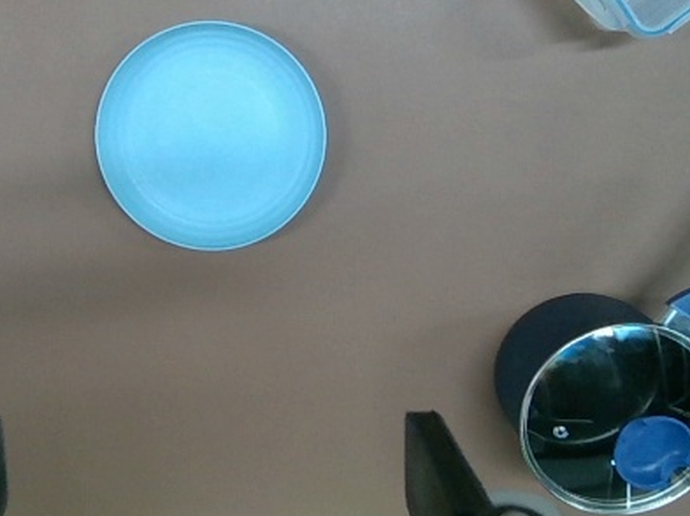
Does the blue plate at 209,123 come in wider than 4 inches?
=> yes
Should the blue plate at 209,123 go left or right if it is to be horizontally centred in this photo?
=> right
